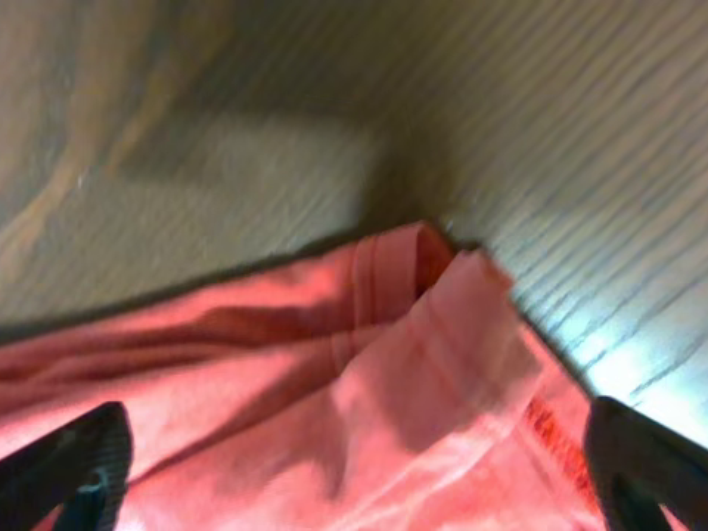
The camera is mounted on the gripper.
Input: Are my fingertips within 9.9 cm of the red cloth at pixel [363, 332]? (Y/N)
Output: Y
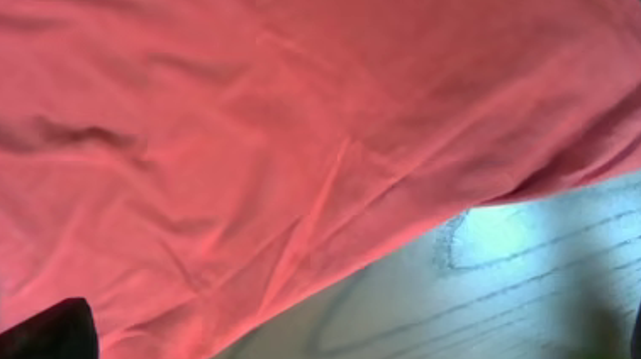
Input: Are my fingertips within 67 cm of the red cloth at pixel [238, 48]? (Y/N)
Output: Y
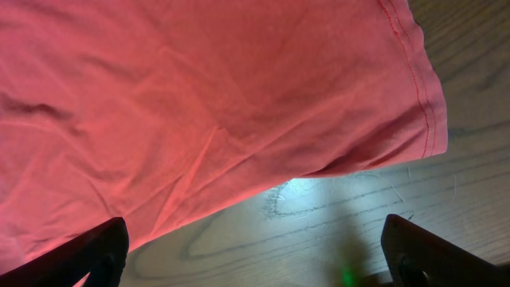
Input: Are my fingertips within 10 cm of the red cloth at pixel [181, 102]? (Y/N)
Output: N
